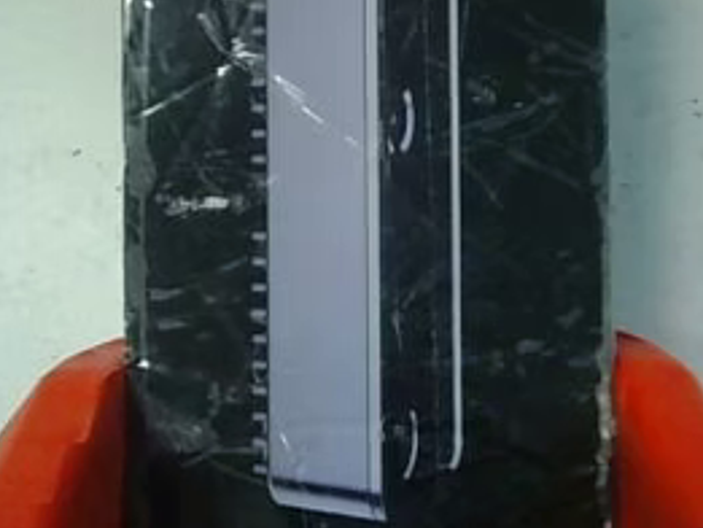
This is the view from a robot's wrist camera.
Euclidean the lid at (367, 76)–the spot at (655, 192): 6.5 cm
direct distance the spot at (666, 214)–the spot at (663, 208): 0.1 cm
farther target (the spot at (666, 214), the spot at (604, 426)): The spot at (666, 214)
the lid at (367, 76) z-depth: 10.9 cm
